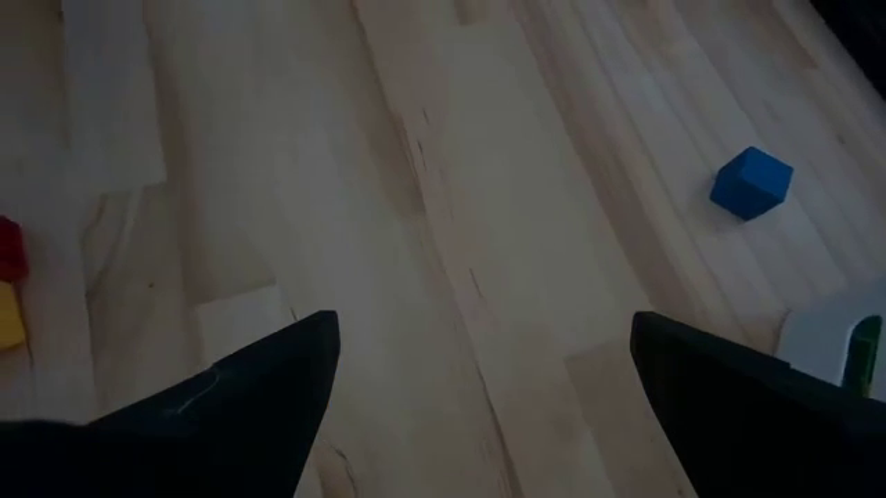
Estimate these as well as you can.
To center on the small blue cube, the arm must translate right.
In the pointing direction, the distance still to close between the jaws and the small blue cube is 176 mm.
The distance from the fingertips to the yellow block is 244 mm.
